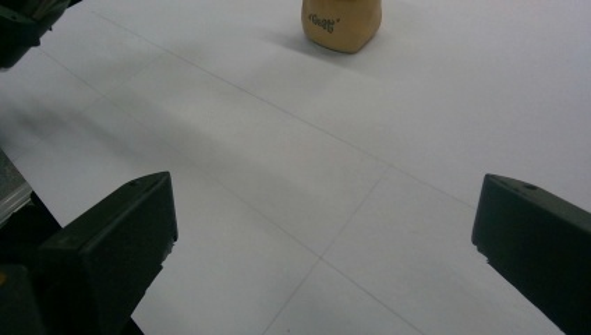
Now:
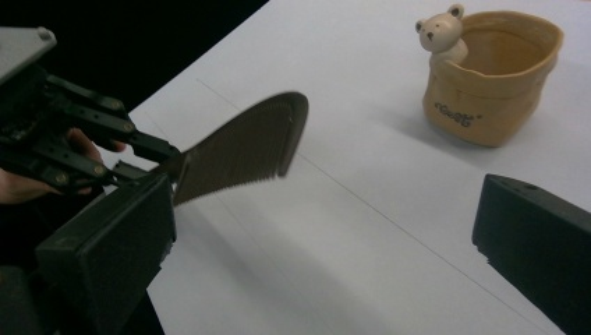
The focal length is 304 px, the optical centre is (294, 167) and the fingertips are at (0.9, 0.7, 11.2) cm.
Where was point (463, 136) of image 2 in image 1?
[331, 45]
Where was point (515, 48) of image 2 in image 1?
out of view
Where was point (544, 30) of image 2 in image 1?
out of view
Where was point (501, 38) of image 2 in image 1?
out of view
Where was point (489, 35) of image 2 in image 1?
out of view
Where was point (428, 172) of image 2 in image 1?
[304, 72]
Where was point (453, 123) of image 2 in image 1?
[322, 31]
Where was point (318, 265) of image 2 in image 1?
[211, 140]
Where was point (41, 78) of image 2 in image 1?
out of view
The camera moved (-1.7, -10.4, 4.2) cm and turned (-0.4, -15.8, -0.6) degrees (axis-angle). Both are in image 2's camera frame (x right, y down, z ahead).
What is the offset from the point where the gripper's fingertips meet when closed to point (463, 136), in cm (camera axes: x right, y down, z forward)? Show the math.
Match in image 1: (331, 45)
Lens distortion: small
Without the rotation = (331, 45) rotated by (0.4, 15.8, 0.6) degrees = (423, 34)
Disparity in y = 34 − 136 = -102 px
Pixels from centre = 34 − 167 = -133 px
Depth = (focal length × move down − pixels from centre × move ahead) / disparity = (304 × (-10.4) − (-133) × 4.2) / (-102) = (-3161.6 − (-558.6)) / (-102) = -2603 / (-102) = 25.5 cm
Right of the camera = (x − centre x) × depth / focal length = (463 − 294) × 25.5 / 304 = 14.2 cm
Down from the camera = (y − centre y) × depth / focal length = (136 − 167) × 25.5 / 304 = -2.6 cm
From the fingertips = (right, down, depth) − fingertips = (14.2, -2.6, 25.5) − (0.9, 0.7, 11.2) = (13.3, -3.3, 14.3) cm
Between the fingers? no
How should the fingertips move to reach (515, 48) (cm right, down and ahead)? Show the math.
Match in image 1: out of view, so can't triangulate
Depth ≈ 23.1 cm
Right of the camera = (x − centre x) × depth / focal length = (515 − 294) × 23.1 / 304 = 16.8 cm
Down from the camera = (y − centre y) × depth / focal length = (48 − 167) × 23.1 / 304 = -9.0 cm
From the fingertips = (right, down, depth) − fingertips = (16.8, -9.0, 23.1) − (0.9, 0.7, 11.2) = (15.9, -9.7, 11.9) cm
Between the fingers? no
